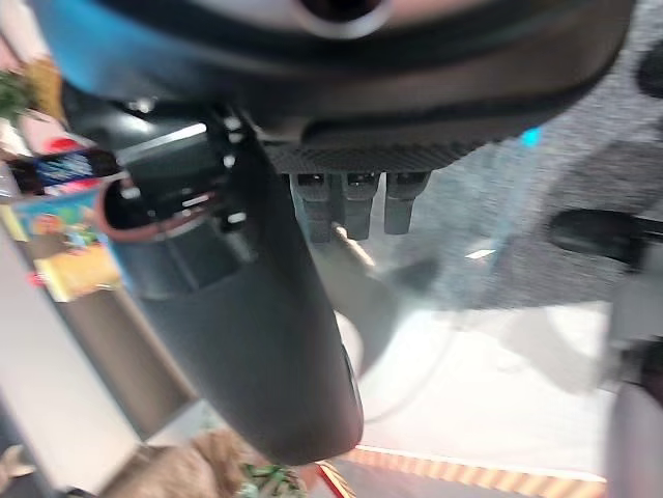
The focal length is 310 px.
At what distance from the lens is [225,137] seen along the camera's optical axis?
6.1 cm

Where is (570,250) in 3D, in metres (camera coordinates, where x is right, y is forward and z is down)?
(0.419, 0.540, -0.015)

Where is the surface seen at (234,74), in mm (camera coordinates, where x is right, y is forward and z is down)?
(-15, 50, -29)

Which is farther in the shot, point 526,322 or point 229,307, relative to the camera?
point 526,322

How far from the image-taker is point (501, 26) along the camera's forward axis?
0.135 feet

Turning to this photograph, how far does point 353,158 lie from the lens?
0.08 meters

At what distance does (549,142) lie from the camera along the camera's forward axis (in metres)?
0.52

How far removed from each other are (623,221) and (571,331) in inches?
9.79

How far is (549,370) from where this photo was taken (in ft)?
2.21

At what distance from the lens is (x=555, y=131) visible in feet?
1.68

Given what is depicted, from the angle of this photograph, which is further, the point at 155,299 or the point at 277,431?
the point at 277,431

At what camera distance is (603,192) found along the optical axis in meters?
0.50

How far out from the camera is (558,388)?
2.215 ft

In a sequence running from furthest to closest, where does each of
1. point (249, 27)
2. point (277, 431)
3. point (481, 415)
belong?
1. point (481, 415)
2. point (277, 431)
3. point (249, 27)

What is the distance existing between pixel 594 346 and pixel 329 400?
72.9 centimetres

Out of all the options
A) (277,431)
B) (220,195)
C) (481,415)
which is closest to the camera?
(220,195)

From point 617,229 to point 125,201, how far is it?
25.00 inches

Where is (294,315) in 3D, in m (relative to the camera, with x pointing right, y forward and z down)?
(-0.009, 0.083, 0.015)

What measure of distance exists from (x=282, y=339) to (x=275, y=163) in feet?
0.15

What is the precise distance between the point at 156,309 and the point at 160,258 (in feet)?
0.05

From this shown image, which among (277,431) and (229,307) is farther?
(277,431)

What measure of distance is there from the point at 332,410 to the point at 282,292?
5.2cm

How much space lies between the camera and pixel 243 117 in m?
0.06
